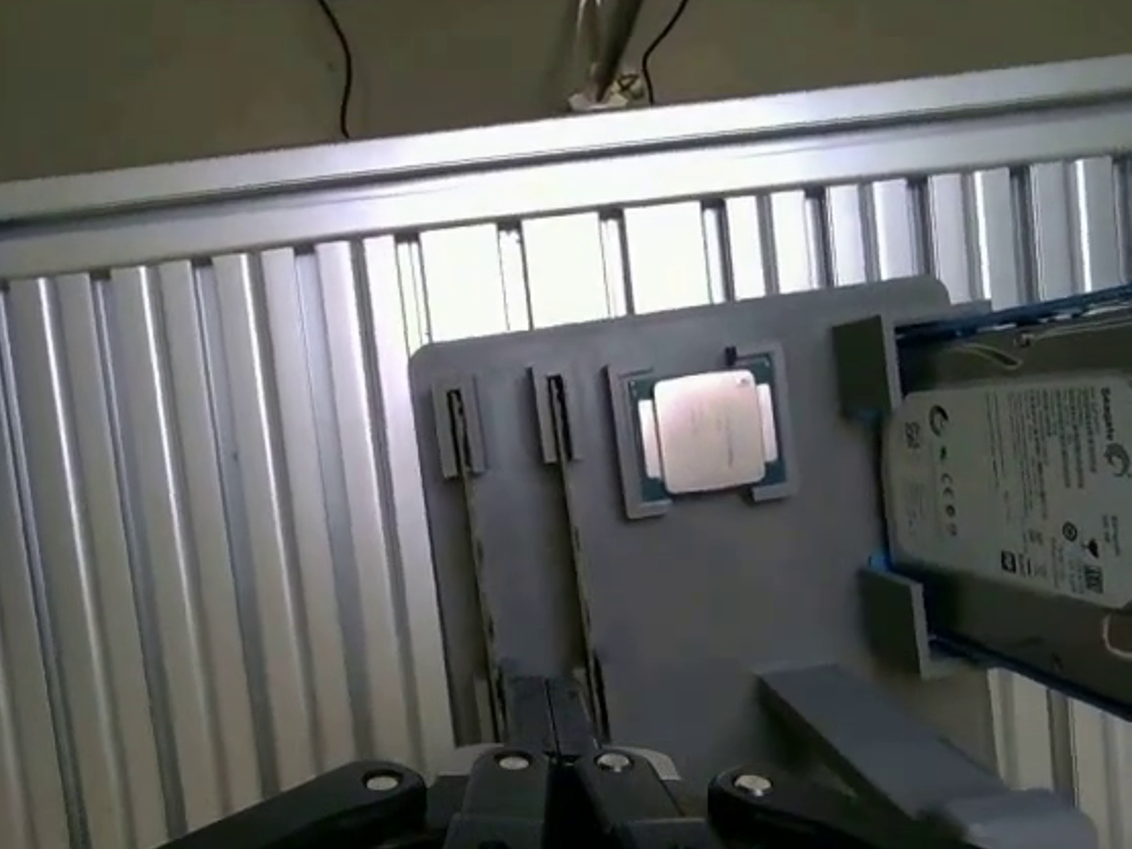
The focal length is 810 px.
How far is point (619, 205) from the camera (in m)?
0.312
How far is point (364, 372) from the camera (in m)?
0.315
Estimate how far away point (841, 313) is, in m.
0.304
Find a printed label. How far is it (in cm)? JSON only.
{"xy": [1006, 476], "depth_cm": 23.1}
